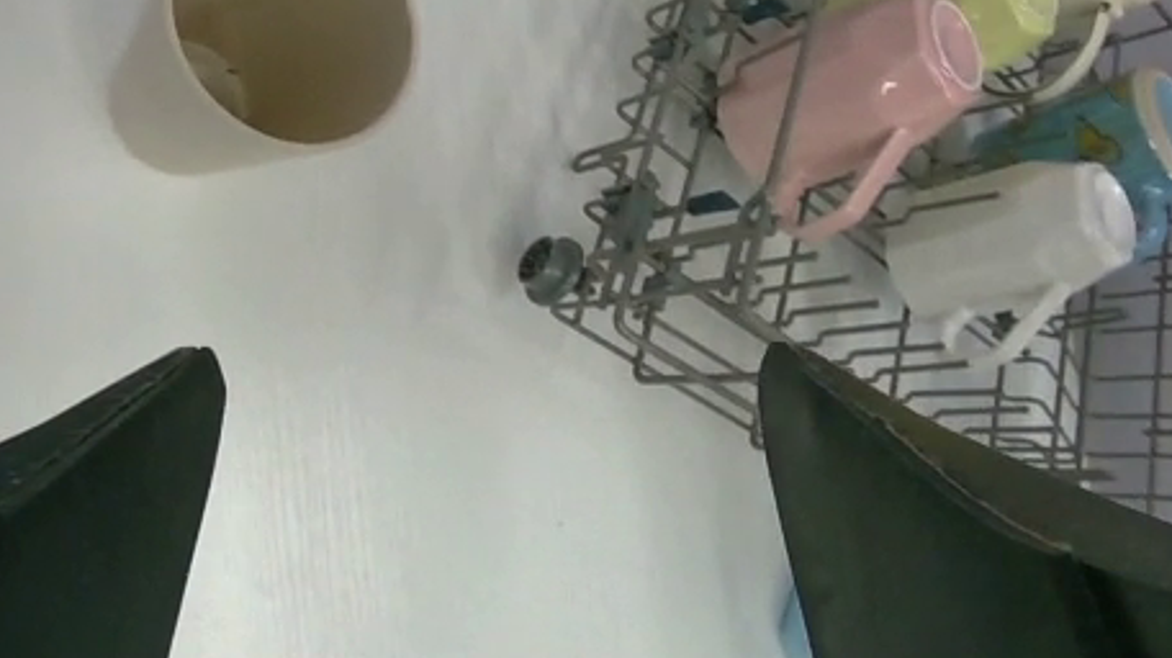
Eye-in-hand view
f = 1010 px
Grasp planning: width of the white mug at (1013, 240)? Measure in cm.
8.7 cm.
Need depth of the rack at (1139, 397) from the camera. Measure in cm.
72.8 cm.
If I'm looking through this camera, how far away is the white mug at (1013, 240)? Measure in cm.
54.1 cm.
